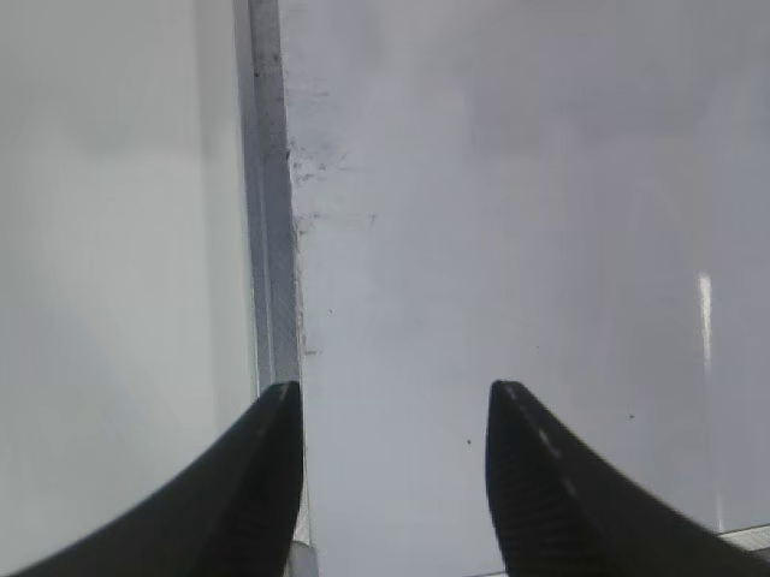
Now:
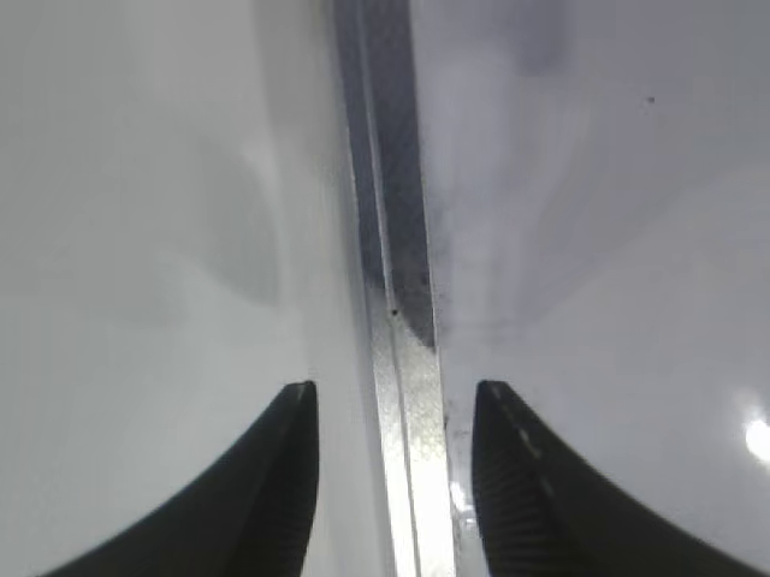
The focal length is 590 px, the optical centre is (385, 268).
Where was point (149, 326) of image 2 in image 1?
[96, 97]
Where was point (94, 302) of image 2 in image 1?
[62, 76]
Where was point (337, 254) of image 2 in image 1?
[226, 68]
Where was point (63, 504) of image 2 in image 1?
[12, 218]
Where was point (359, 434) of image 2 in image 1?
[234, 195]
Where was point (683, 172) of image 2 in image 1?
[440, 40]
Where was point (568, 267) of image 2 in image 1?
[373, 89]
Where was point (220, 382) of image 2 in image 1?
[139, 143]
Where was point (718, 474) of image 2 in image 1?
[483, 249]
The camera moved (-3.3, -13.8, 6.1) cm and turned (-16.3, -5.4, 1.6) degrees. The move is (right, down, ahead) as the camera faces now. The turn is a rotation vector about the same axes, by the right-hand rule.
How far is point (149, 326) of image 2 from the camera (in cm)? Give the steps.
Same point in image 1: (96, 97)
Lens distortion: small
With the camera's turn undone = (96, 97) rotated by (16.3, 5.4, -1.6) degrees = (122, -86)
Parallax in y = -86 - 326 = -412 px
Pixels from centre = -86 - 268 = -354 px
Depth = (focal length * move down - pixels from centre * move ahead) / parallax = (590 * (-13.8) - (-354) * 6.1) / (-412) = (-8142 - (-2159.4)) / (-412) = -5982.6 / (-412) = 14.5 cm
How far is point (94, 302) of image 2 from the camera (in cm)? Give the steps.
Same point in image 1: (62, 76)
Lens distortion: small
With the camera's turn undone = (62, 76) rotated by (16.3, 5.4, -1.6) degrees = (83, -109)
Parallax in y = -109 - 302 = -411 px
Pixels from centre = -109 - 268 = -377 px
Depth = (focal length * move down - pixels from centre * move ahead) / parallax = (590 * (-13.8) - (-377) * 6.1) / (-411) = (-8142 - (-2299.7)) / (-411) = -5842.3 / (-411) = 14.2 cm
